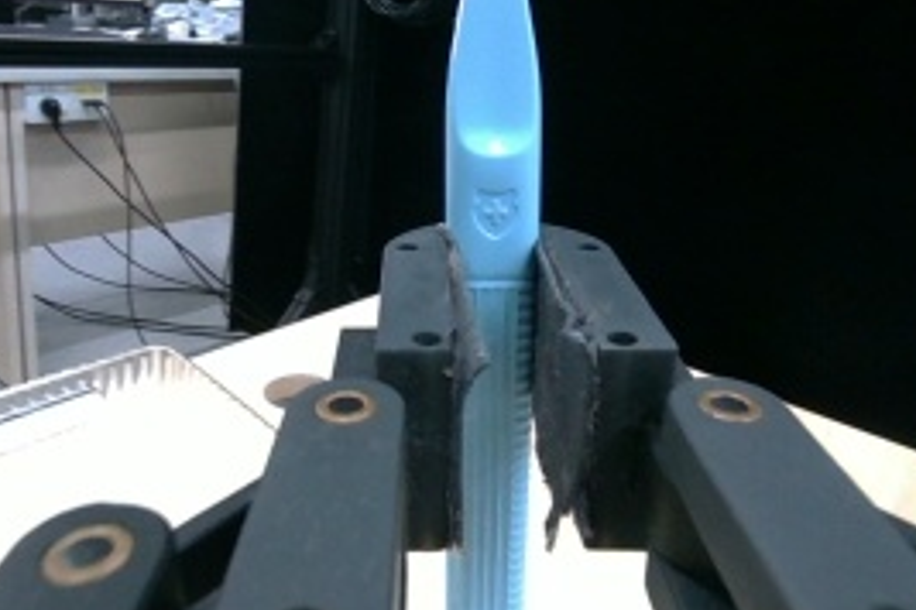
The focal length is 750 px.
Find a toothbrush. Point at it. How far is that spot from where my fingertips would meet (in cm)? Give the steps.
Where the fingertips would meet: pixel (496, 286), depth ≈ 11.4 cm
Toothbrush: pixel (495, 111), depth ≈ 9.5 cm
Forward = object depth − fingertip depth = 9.5 − 11.4 = -1.9 cm
Right of the fingertips ≈ -0.2 cm
Down from the fingertips ≈ -2.4 cm
Distance = √(forward² + right² + down²) = √((-1.9)² + (-0.2)² + (-2.4)²) = 3.1 cm
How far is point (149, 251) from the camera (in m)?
1.829
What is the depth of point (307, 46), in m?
1.320
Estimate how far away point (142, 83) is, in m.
1.548
